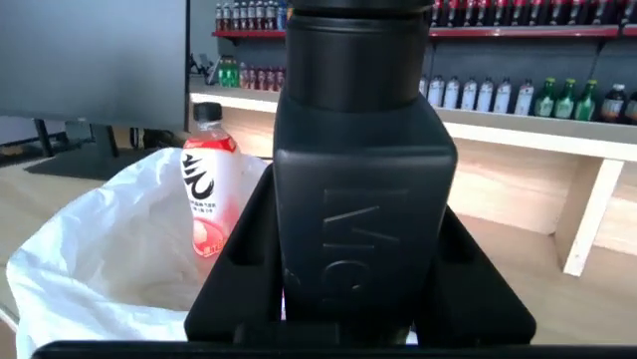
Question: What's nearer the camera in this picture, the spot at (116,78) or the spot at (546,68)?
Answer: the spot at (116,78)

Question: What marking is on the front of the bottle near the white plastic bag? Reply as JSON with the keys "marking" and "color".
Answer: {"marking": "a large brush-style Chinese character", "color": "black"}

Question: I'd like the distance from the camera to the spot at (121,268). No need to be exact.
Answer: 13 inches

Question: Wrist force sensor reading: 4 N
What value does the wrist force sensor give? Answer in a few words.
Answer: 4 N

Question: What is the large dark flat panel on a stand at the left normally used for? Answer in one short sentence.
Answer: It looks like a monitor, which is normally used to display images or information from a computer.

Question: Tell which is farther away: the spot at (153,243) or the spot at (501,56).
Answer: the spot at (501,56)

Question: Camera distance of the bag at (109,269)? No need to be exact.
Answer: 13 inches

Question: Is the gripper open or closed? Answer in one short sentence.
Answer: The black gripper body blocks the view of its fingertips, so I can't tell whether it is open or closed.

